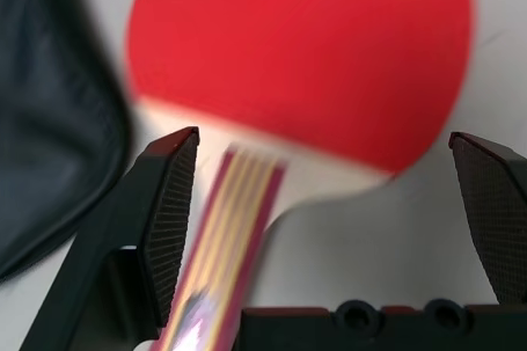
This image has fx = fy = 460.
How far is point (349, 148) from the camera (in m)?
0.213
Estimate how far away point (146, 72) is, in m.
0.224
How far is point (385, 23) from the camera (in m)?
0.221
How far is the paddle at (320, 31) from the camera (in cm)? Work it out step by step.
True span ≈ 16.8 cm
Edge pixels: (133, 0), (468, 56)
Apparent span = √((468 - 133)² + (56 - 0)²) = 340 px
Depth = focal length · true span / apparent span = 460 · 16.8 / 340 = 22.7 cm
